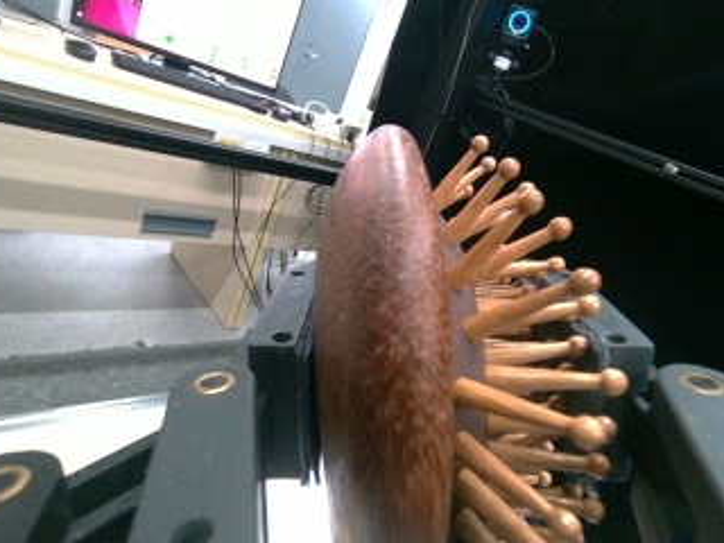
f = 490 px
Does point x=186, y=227 appear closer to the camera than point x=700, y=428 in this picture?

No.

Does point x=593, y=388 appear closer to the camera than point x=66, y=197 in this picture?

Yes.

Does point x=243, y=437 appear closer to the camera than point x=125, y=44 in this picture?

Yes.

What's the distance from my viewpoint to point x=229, y=177, in centimeters?

About 144 cm.

I'm wondering how far point x=229, y=177 is from point x=66, y=197. Give it in centimeters.

About 42 cm.

